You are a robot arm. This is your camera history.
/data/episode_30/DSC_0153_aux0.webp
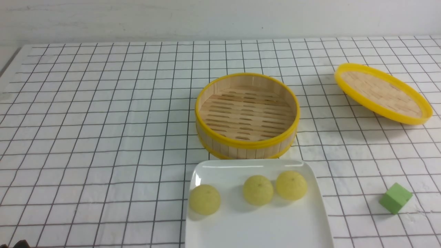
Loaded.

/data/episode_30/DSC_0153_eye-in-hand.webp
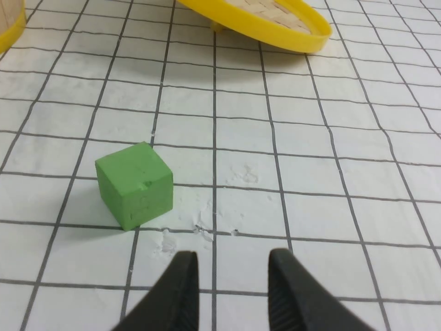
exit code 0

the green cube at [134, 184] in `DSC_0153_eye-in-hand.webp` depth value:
23 cm
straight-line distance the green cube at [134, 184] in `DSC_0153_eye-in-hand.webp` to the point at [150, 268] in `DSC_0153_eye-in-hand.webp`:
5 cm
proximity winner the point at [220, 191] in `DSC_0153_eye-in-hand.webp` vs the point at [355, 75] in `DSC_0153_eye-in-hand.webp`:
The point at [220, 191] in `DSC_0153_eye-in-hand.webp`
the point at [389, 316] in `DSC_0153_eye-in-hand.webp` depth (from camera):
23 cm
